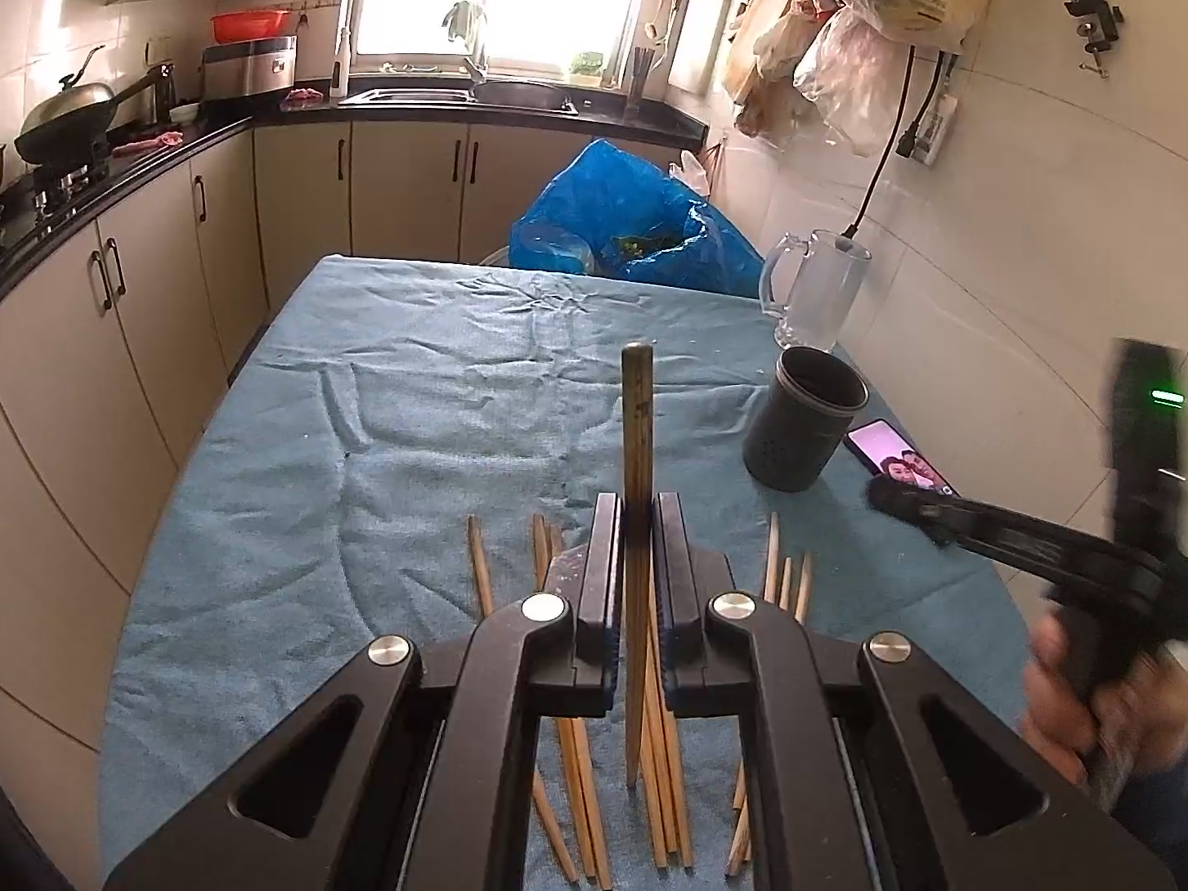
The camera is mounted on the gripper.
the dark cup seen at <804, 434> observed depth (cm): 38
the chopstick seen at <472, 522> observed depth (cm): 32
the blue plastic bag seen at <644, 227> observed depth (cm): 91
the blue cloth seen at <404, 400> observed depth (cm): 39
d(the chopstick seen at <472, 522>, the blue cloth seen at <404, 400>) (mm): 141
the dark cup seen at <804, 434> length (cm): 13
